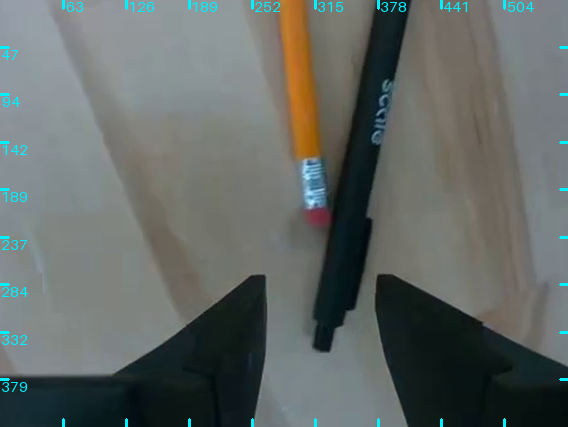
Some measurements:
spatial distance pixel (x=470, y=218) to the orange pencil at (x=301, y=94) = 2.9 inches
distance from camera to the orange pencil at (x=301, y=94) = 4.4 inches
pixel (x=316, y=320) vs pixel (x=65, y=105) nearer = Pixel (x=65, y=105)
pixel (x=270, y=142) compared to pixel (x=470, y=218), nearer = Pixel (x=270, y=142)
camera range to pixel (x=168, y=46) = 4.2 inches
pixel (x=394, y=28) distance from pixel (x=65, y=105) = 3.6 inches
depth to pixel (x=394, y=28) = 4.6 inches
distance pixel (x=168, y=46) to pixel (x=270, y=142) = 1.4 inches
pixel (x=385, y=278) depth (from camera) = 4.0 inches
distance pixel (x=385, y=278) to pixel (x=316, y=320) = 1.3 inches
